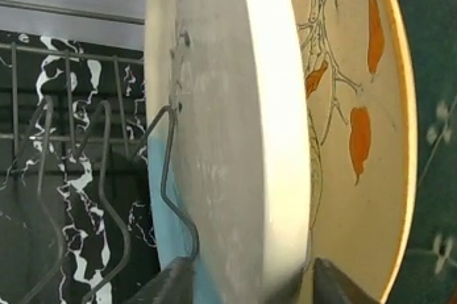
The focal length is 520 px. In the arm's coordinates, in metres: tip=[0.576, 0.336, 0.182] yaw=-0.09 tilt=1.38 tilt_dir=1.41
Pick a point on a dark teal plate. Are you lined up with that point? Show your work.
Dark teal plate: at (451, 24)
Spot straight below the gripper: (252, 271)
Gap right in the picture: about 0.055 m
Gap up in the picture: about 0.080 m
Picture right, in the arm's axes = (cos(yaw), sin(yaw)) = (cos(-0.09), sin(-0.09)) = (0.996, -0.090)
Picture up, in the arm's axes = (-sin(yaw), cos(yaw)) = (0.090, 0.996)
Move = gap right * picture right + gap up * picture up = 0.055 * (0.996, -0.090) + 0.080 * (0.090, 0.996) = (0.062, 0.075) m
Target = tip + move = (0.576, 0.336) + (0.062, 0.075) = (0.638, 0.411) m
Distance to move = sqrt(0.062^2 + 0.075^2) = 0.097 m
Lined up (within 0.02 m)? 0.097 >= 0.02, so no
